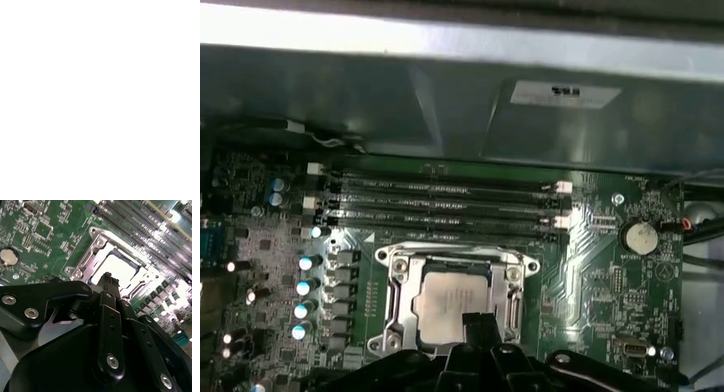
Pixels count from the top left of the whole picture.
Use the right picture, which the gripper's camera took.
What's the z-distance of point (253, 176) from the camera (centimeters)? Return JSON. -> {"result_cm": 20.6}
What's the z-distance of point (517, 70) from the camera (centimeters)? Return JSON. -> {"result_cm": 6.1}
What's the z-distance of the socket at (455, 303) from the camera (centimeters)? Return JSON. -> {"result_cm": 19.3}
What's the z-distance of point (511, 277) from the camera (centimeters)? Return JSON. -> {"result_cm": 19.6}
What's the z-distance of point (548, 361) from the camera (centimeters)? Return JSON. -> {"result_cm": 10.8}
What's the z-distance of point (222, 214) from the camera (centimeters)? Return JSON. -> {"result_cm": 19.7}
